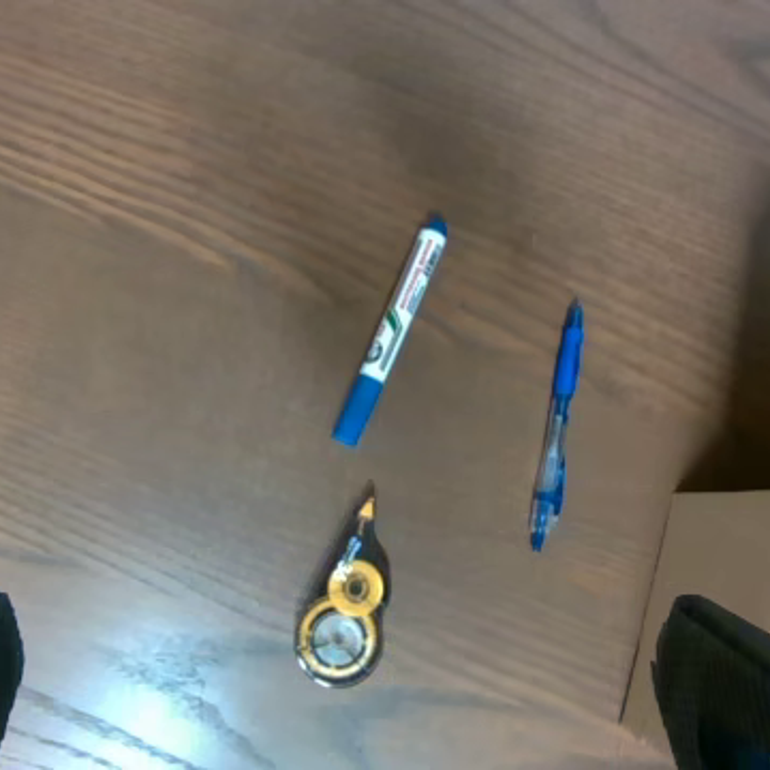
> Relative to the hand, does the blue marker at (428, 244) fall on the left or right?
right
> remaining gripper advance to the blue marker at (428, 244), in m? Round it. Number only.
0.32
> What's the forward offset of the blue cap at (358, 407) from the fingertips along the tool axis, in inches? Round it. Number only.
11
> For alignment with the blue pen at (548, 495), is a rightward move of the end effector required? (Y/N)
Y
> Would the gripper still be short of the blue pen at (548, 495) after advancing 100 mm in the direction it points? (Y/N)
Y
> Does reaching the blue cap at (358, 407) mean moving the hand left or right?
right
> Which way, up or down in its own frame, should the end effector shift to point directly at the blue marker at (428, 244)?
down
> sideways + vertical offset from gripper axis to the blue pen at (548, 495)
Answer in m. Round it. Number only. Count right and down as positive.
[0.12, 0.15]
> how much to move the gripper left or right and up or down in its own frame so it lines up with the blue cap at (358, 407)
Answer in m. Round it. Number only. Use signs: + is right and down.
[0.01, 0.11]
